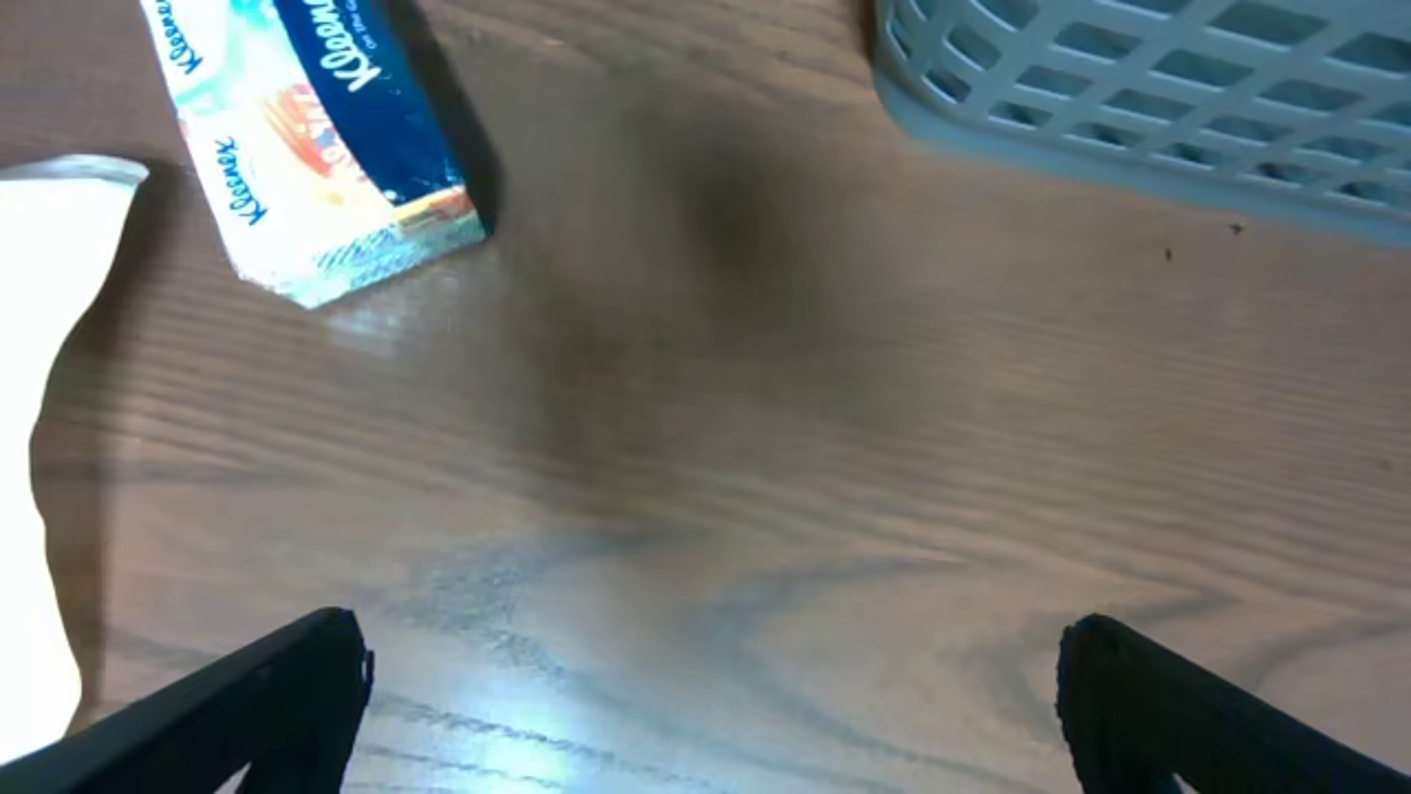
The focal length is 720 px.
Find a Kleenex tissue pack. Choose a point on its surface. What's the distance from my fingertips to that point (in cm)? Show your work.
Where the fingertips would meet: at (702, 651), depth ≈ 9.5 cm
Kleenex tissue pack: at (331, 153), depth ≈ 22.3 cm
Ahead = object depth − fingertip depth = 22.3 − 9.5 = 12.8 cm
Right of the fingertips ≈ -11.8 cm
Down from the fingertips ≈ -11.1 cm
Total distance = √(ahead² + right² + down²) = √(12.8² + (-11.8)² + (-11.1)²) = 20.6 cm
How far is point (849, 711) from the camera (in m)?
0.27
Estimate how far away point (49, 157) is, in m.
0.27
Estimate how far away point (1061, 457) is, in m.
0.29
